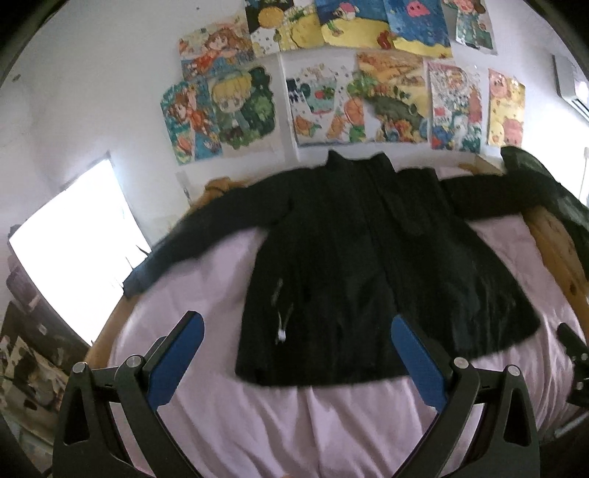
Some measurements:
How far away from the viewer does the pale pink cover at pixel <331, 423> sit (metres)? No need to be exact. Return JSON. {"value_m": 0.18}
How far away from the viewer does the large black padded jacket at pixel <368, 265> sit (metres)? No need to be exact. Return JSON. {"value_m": 0.35}
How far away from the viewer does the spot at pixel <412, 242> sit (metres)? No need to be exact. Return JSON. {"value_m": 0.40}
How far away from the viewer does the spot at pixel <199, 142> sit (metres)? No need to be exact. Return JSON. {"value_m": 0.81}
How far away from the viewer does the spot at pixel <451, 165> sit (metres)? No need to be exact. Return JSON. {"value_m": 0.73}
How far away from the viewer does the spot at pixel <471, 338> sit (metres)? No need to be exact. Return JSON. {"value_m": 0.21}
